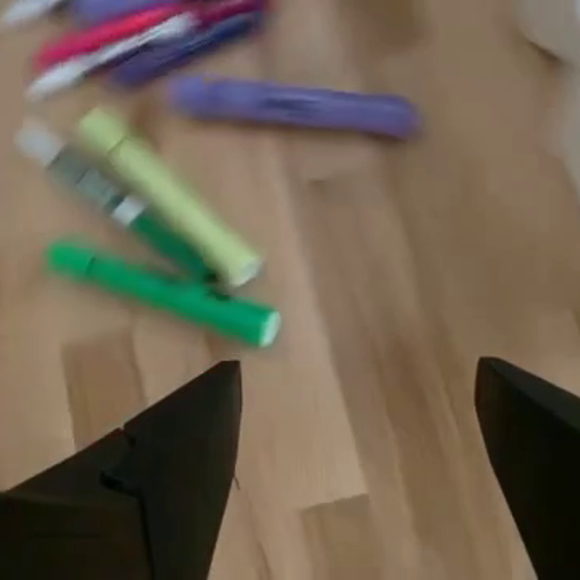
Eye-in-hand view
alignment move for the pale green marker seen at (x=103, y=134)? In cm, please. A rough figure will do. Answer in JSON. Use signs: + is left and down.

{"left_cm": 12, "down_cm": -4}

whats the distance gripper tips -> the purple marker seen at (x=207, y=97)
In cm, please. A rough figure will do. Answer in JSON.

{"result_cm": 19}

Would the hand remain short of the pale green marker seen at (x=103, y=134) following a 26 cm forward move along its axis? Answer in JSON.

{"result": false}

